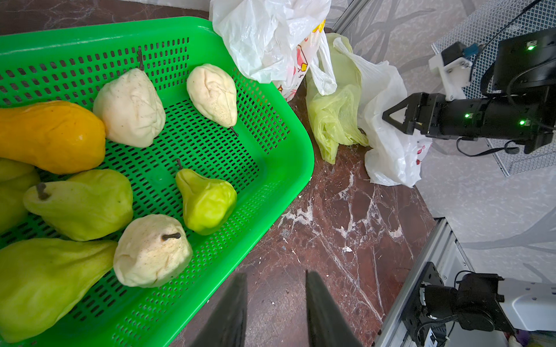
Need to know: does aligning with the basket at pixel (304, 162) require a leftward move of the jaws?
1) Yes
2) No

2

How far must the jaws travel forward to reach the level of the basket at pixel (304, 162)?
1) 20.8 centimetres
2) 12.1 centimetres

1

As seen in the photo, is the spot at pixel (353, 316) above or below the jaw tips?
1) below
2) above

1

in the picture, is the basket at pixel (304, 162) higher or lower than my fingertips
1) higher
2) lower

1

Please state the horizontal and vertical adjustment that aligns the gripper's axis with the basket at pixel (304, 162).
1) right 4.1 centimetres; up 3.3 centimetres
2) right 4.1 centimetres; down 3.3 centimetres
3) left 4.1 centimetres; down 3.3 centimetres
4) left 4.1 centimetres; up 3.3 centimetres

2

